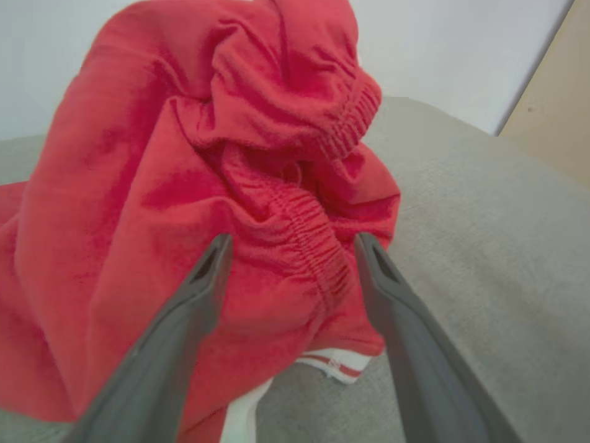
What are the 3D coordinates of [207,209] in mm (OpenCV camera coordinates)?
(-32, -5, 107)

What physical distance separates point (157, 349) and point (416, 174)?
0.301 metres

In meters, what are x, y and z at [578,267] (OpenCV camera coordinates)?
(0.254, 0.041, 0.256)

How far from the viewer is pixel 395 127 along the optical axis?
0.406 m

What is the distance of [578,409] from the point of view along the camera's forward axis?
161mm

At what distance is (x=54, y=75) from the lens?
379 millimetres

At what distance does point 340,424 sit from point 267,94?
0.469ft

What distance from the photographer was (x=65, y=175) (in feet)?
0.349

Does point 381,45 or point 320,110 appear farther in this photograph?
point 381,45

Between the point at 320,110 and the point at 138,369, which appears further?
the point at 320,110

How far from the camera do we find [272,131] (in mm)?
107

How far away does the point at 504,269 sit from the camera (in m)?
0.229

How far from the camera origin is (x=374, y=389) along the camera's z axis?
0.469 ft

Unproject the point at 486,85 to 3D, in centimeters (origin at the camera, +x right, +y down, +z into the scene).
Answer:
(56.3, -40.1, 87.6)

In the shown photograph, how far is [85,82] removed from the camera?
0.386 ft

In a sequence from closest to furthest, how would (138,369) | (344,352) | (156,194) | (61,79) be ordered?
(138,369), (156,194), (344,352), (61,79)

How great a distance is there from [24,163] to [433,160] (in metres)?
0.389

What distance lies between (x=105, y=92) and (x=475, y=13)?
2.862 feet

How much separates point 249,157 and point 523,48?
3.635 ft

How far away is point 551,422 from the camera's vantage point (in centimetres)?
15.3

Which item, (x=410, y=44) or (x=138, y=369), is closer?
(x=138, y=369)

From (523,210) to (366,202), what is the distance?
231 mm

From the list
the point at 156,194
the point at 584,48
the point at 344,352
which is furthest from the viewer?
the point at 584,48
